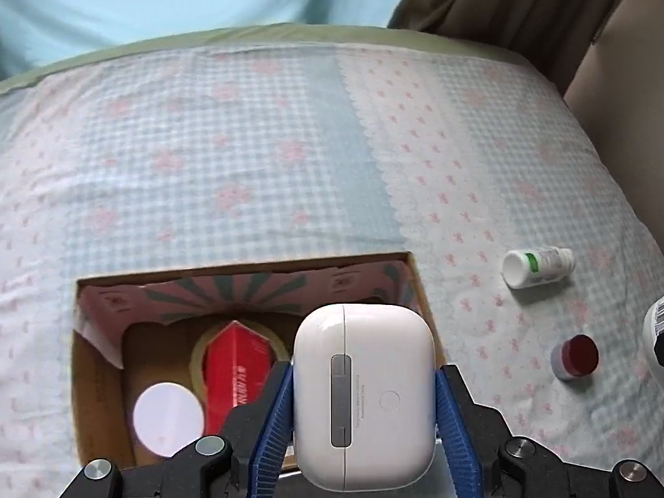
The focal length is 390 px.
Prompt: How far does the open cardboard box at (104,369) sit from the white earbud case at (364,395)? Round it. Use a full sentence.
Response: The Euclidean distance from the white earbud case to the open cardboard box measures 12 inches.

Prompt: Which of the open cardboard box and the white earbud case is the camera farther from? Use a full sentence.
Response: Out of the open cardboard box and the white earbud case, the one further from the camera is the open cardboard box.

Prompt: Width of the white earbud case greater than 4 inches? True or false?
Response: false

